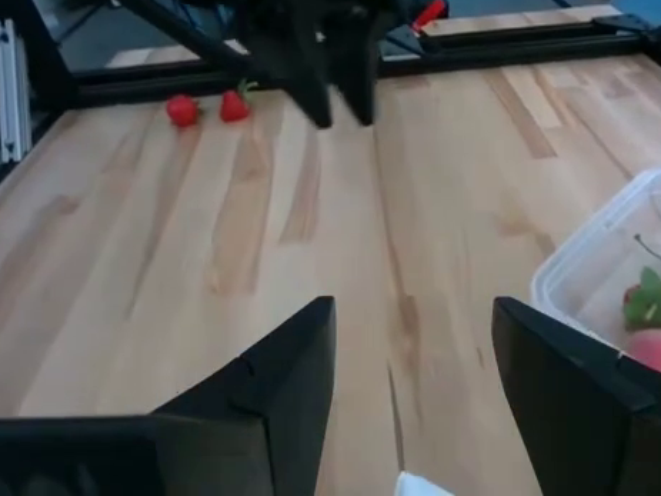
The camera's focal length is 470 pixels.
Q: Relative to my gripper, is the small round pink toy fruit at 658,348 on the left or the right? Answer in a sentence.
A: To center on the small round pink toy fruit at 658,348, the arm must translate right.
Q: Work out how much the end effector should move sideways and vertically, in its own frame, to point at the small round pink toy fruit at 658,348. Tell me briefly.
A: Shift 137 mm to the right and 87 mm down.
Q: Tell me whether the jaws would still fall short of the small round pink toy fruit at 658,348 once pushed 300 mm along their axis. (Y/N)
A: N
